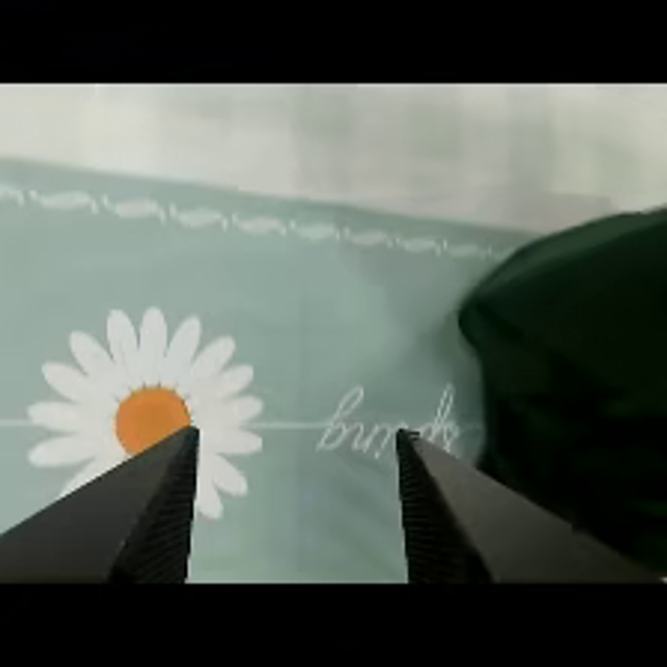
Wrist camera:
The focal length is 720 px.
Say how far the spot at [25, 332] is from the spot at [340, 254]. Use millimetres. 178 mm
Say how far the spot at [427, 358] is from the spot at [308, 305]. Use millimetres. 85 mm
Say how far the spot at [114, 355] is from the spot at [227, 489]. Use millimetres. 92 mm
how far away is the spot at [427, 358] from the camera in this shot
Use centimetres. 43.7 cm
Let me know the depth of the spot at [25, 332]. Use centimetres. 34.1 cm
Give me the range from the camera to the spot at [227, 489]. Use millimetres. 378 mm
